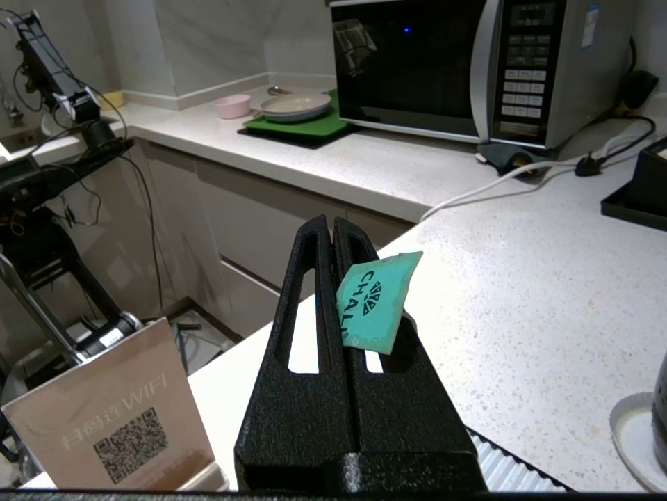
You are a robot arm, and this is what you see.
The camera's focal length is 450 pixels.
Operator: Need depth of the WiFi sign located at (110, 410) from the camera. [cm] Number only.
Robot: 26.5
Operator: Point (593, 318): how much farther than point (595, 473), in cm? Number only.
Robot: 14.3
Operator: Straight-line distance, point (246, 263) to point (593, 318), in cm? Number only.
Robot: 97.4
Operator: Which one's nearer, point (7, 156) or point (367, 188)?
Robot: point (367, 188)
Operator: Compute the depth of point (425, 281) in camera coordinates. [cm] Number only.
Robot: 56.7
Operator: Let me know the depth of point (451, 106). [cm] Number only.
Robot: 88.6
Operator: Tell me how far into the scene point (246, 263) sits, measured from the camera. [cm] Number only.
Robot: 131.4
